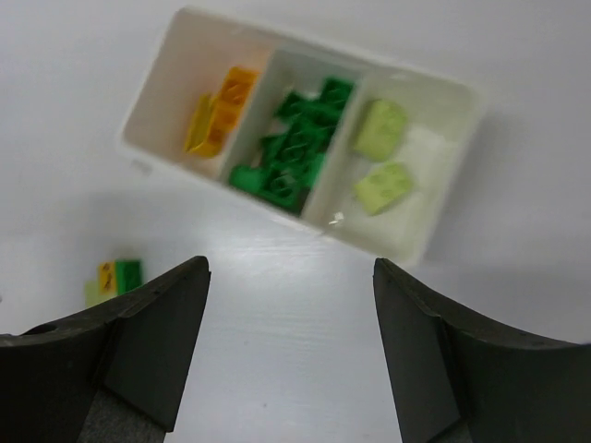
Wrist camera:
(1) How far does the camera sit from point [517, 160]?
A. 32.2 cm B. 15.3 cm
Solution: A.
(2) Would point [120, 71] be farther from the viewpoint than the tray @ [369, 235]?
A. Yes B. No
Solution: A.
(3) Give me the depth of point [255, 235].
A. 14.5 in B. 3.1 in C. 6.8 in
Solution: A.
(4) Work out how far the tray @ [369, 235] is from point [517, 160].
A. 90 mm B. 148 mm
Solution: B.
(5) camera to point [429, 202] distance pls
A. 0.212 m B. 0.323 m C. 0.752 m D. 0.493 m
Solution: B.
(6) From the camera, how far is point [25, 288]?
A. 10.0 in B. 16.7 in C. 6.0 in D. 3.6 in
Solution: B.
